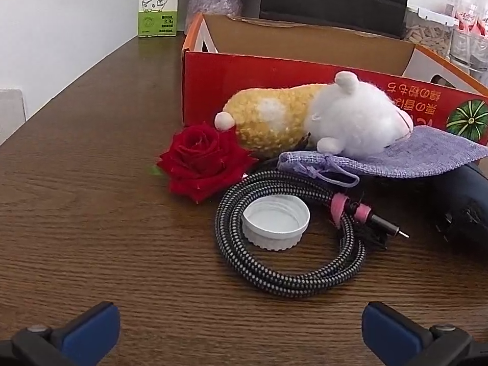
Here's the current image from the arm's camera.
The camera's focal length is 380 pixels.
Does the white cap near (276, 221) measure more than 4 inches in width? -> No
Up or down in the image: which way must the purple pouch move to reach the white cap near (276, 221)? -> Down
Which way across the photo must the white cap near (276, 221) be dragged so that it reaches the purple pouch? Answer right or left. -> Right
